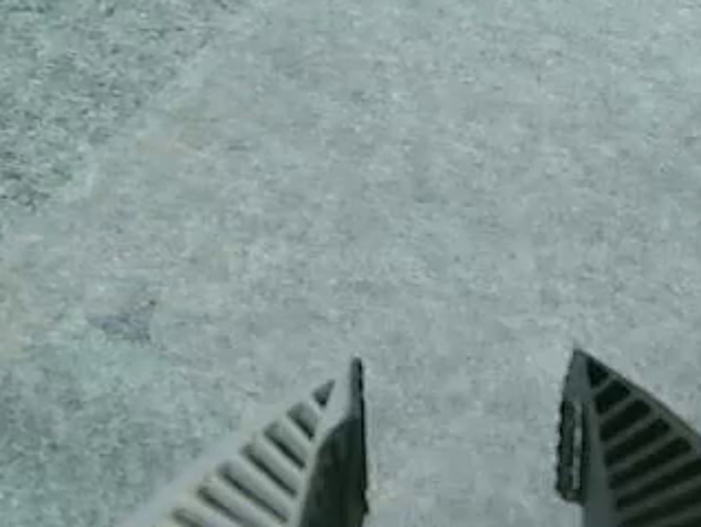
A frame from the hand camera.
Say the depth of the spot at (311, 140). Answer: about 29.8cm
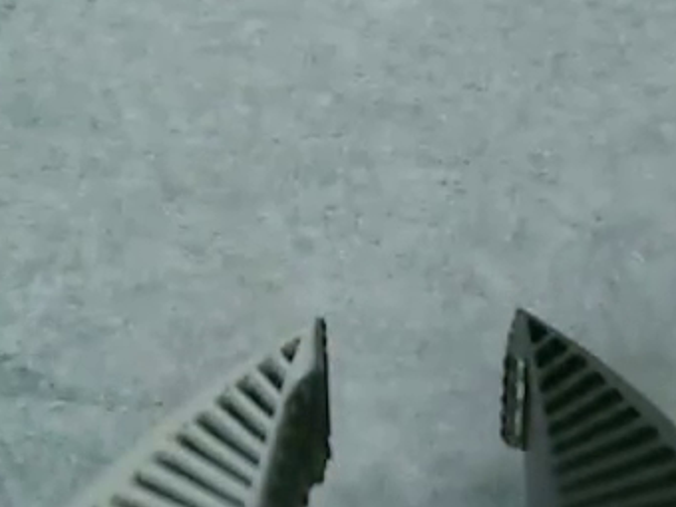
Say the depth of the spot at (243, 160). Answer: about 30.8cm
